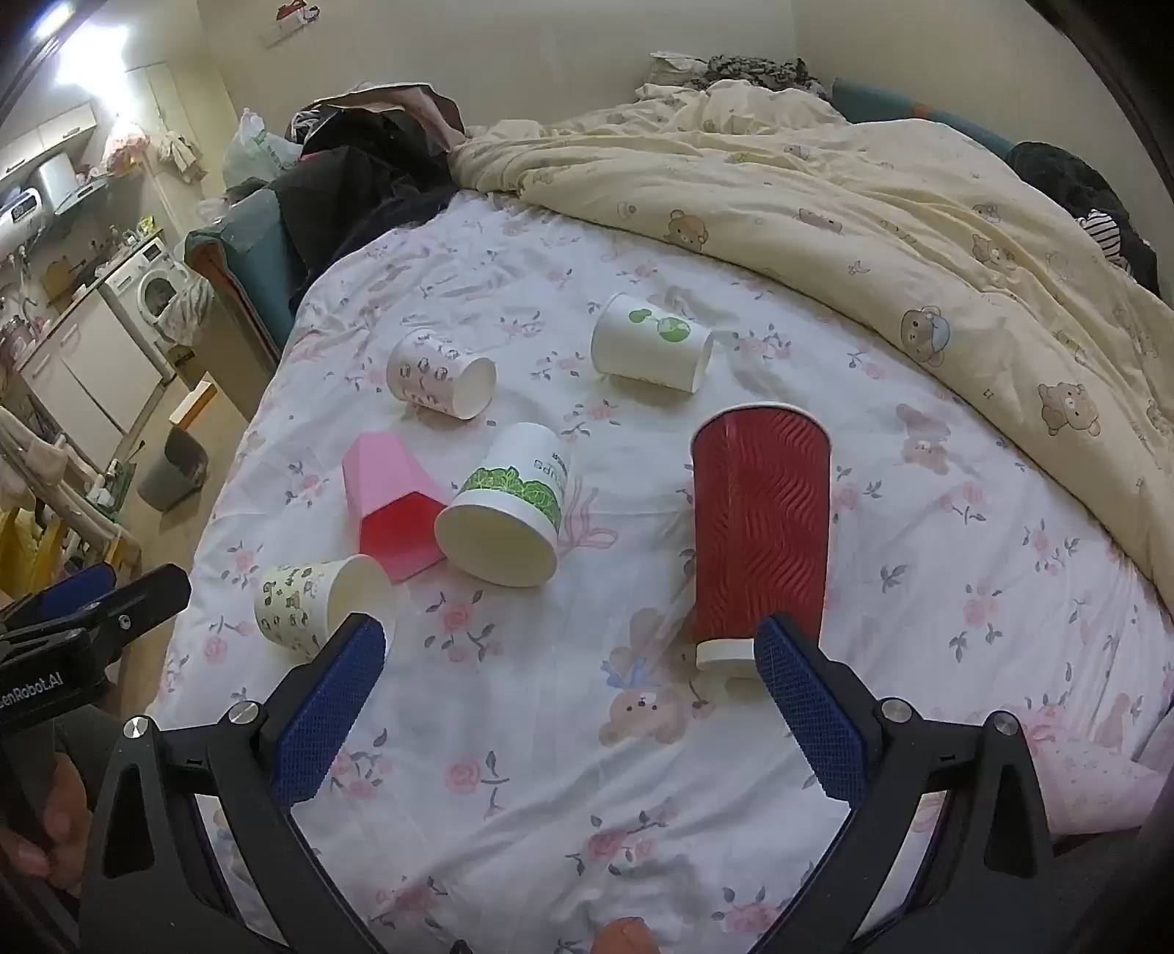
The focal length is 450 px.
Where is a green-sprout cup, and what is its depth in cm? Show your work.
Pixel: (650, 346)
Edges: (593, 328), (709, 357)
Size in the image = √((709 - 593)² + (357 - 328)²) = 120 px
True size ≈ 8.9 cm
Distance = focal length × true size / size in the image = 450 × 8.9 / 120 = 33.4 cm
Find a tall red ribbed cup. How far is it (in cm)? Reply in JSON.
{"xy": [760, 525], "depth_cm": 19.8}
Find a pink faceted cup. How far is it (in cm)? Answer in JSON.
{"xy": [393, 503], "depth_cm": 24.1}
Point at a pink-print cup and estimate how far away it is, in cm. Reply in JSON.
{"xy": [441, 375], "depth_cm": 32.8}
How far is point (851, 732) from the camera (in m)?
0.06
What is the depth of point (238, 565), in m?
0.29
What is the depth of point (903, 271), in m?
0.29
